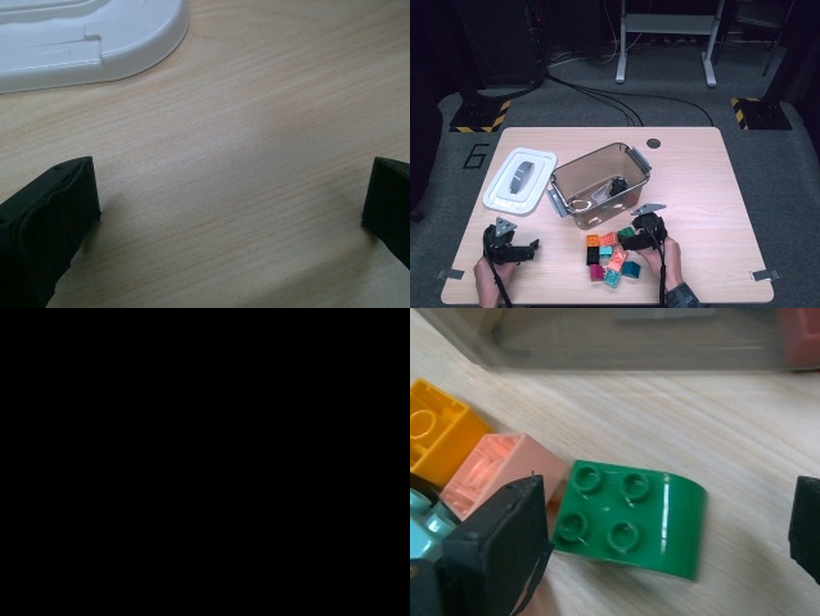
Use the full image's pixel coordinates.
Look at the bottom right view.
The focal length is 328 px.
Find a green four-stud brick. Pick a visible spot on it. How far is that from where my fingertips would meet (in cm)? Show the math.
Where the fingertips would meet: at (664, 491), depth ≈ 11.2 cm
Green four-stud brick: at (630, 517), depth ≈ 10.5 cm
Ahead = object depth − fingertip depth = 10.5 − 11.2 = -0.7 cm
Right of the fingertips ≈ -1.2 cm
Down from the fingertips ≈ 0.8 cm
Straight-line distance = √(ahead² + right² + down²) = √((-0.7)² + (-1.2)² + 0.8²) = 1.6 cm
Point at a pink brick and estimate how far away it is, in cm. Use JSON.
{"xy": [502, 468], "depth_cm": 9.8}
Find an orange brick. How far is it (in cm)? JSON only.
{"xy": [425, 430], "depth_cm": 13.2}
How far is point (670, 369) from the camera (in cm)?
14.8
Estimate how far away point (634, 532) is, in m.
0.10
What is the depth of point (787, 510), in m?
0.12
